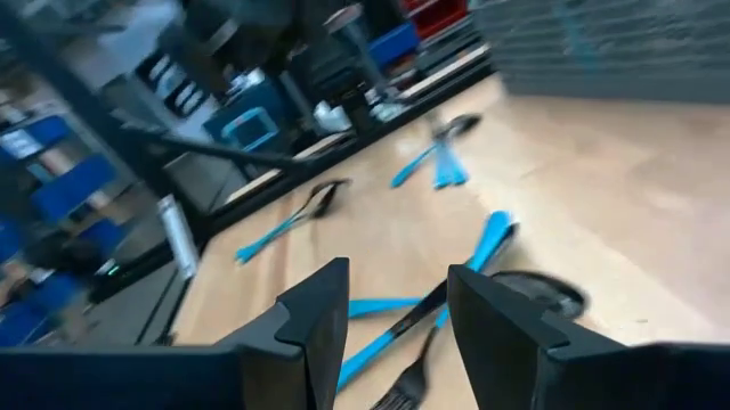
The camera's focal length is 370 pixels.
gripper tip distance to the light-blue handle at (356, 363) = 20cm
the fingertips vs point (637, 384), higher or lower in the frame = Higher
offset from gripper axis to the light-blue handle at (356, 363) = Left: 2cm and down: 15cm
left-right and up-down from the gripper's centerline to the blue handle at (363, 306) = Left: 1cm and down: 14cm
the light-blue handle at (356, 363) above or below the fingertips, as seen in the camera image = Below
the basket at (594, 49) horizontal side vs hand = Right
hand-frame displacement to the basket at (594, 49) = Right: 22cm, up: 7cm and forward: 31cm
